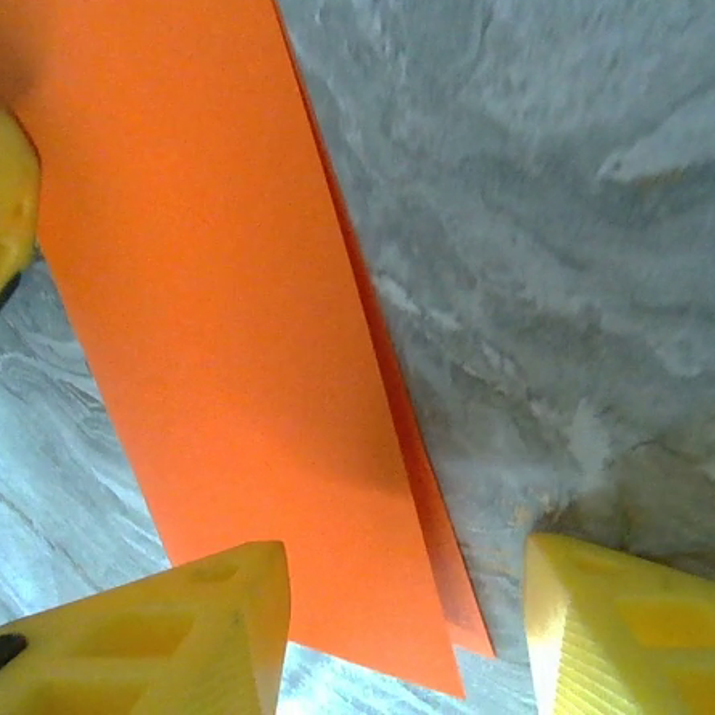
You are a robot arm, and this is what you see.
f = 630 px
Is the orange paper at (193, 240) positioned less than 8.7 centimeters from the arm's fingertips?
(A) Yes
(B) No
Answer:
A
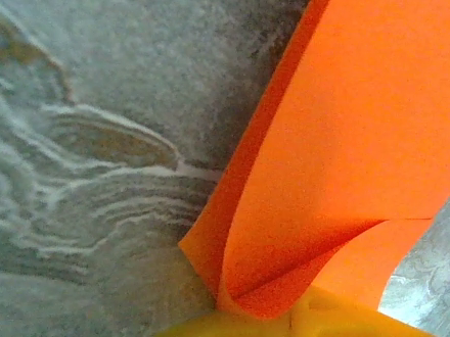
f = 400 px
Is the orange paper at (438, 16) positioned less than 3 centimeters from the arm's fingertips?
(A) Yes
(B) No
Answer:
B
